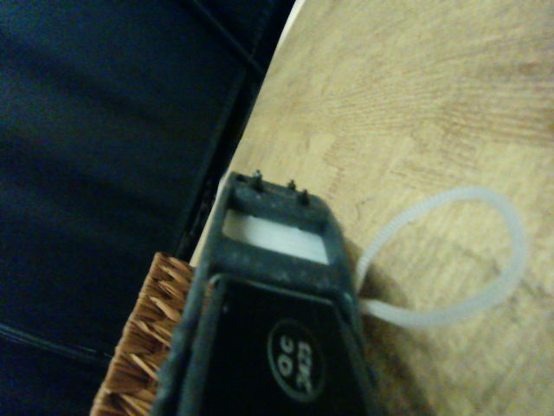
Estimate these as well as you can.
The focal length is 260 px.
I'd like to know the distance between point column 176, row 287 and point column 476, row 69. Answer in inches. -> Roughly 10.6 in.
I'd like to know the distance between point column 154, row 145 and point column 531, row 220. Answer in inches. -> Roughly 29.1 in.
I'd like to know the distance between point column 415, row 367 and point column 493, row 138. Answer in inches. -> Roughly 2.9 in.
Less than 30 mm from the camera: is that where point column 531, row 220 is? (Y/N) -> N.
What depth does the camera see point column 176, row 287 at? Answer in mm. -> Roughly 259 mm.
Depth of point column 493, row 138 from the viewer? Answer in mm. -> Roughly 79 mm.
